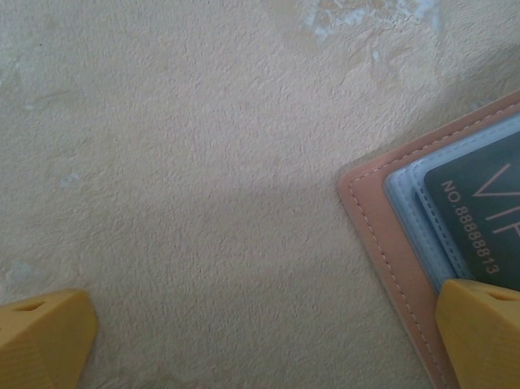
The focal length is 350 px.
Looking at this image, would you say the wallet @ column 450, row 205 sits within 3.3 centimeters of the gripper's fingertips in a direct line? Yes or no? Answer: no
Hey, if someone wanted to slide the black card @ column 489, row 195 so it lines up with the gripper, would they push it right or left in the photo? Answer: left
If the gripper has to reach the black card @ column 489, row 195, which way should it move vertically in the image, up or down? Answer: up
